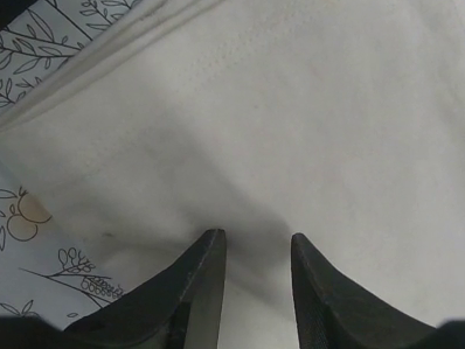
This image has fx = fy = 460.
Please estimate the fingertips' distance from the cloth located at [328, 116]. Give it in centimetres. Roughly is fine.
around 5 cm

